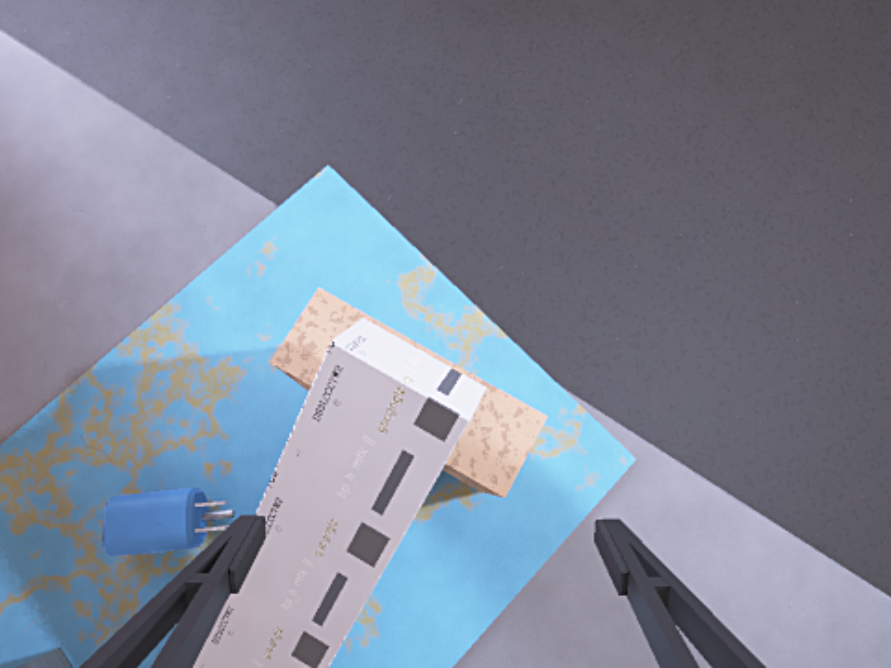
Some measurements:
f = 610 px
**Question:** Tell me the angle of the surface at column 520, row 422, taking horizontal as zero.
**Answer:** 0 deg

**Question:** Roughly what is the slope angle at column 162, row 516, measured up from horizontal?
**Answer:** 1 deg

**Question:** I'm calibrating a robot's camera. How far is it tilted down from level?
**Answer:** 77 deg

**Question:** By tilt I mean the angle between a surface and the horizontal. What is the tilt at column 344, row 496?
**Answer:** 35 deg

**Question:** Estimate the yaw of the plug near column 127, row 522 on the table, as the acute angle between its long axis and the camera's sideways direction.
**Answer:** 5 deg

